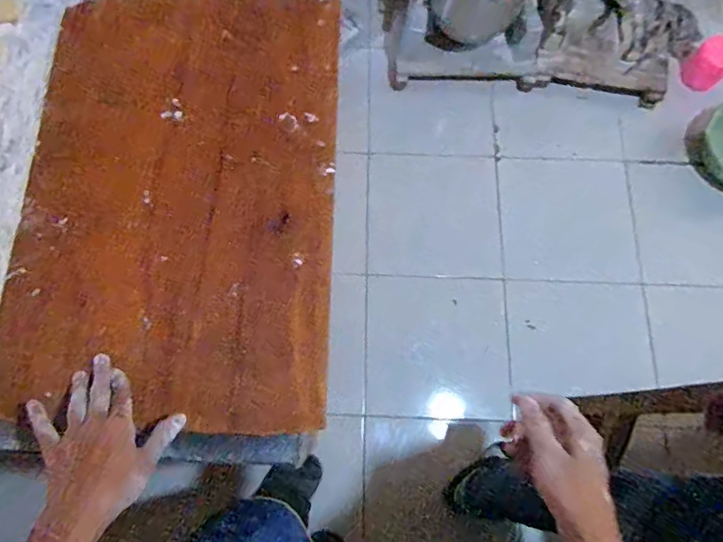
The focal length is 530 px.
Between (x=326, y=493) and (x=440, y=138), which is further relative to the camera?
(x=440, y=138)

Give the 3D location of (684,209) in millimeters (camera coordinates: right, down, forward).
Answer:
(942, -179, 1642)

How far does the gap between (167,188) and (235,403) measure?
26.7cm

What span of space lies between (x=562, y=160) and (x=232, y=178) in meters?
1.312

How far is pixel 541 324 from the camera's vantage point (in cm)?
150.4

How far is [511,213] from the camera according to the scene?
5.271ft

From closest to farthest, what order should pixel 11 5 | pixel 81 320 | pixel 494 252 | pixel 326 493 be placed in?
1. pixel 81 320
2. pixel 11 5
3. pixel 326 493
4. pixel 494 252

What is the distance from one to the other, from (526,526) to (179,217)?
1.572ft

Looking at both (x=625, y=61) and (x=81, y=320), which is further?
(x=625, y=61)

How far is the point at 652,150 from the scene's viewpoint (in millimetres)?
1753

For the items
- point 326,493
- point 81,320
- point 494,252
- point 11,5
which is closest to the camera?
point 81,320

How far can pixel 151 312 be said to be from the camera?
58.4cm

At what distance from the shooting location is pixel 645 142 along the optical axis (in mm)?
1744

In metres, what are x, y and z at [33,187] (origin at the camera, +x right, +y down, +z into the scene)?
(-0.396, -0.100, 0.609)

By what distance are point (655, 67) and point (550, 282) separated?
0.774 meters

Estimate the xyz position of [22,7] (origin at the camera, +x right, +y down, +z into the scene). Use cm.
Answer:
(-45.8, -35.7, 68.1)

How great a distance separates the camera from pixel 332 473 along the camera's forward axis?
4.496ft

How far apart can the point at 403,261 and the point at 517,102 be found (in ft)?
2.094

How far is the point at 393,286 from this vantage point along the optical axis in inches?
60.42

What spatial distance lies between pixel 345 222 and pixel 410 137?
0.345m

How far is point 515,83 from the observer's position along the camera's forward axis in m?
1.714

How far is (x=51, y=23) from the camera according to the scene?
67.9cm
